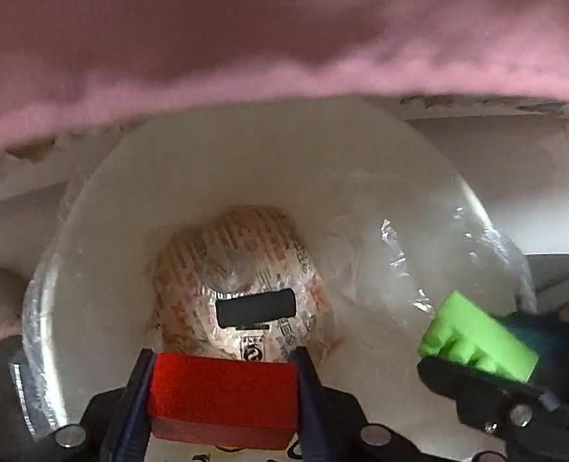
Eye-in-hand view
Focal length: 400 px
(1) Tell me how far into the scene the white bin located at column 105, row 194 sits, measured from the camera. No need to be exact. Don't use digits.
Solution: Sixteen centimetres
(2) The white bin located at column 105, row 194 from the crumpled printed wrapper located at column 243, row 273, distance? No need to be exact. Don't use digits.
Solution: Twenty-eight centimetres
(3) For this image, is pixel column 312, row 160 less than 20 centimetres away from the camera?
Solution: Nope
(4) Tell which is farther away: pixel column 510, row 163 or the crumpled printed wrapper located at column 243, row 273.
Solution: Pixel column 510, row 163
